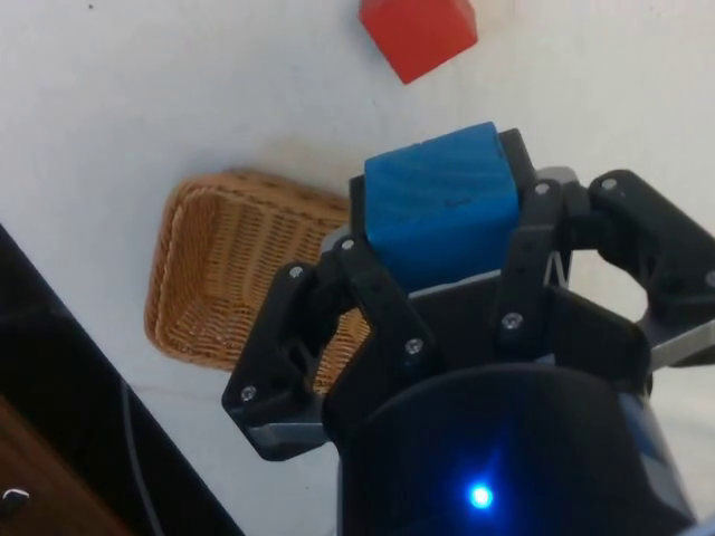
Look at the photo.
Prompt: Please report the distance between the lens and the point at (x=87, y=133). In inches, please.
Response: 19.7 inches.

Prompt: The point at (x=87, y=133) is how far from the point at (x=694, y=386) (inches)?
Response: 22.6 inches.

Prompt: In this image, which is closer: the point at (x=679, y=447) or the point at (x=302, y=171)?
Response: The point at (x=302, y=171).

Prompt: Say the depth of the point at (x=647, y=75). In inches, please.
Response: 17.4 inches.

Prompt: Let me know the depth of the point at (x=350, y=98). In inches, please.
Response: 18.3 inches.

Prompt: Is the point at (x=694, y=386) at a shallower depth than the point at (x=44, y=469)? Answer yes or no.
Response: Yes.

Prompt: Any idea how far the point at (x=44, y=469) is from the point at (x=679, y=447) (inches)?
Response: 30.9 inches.

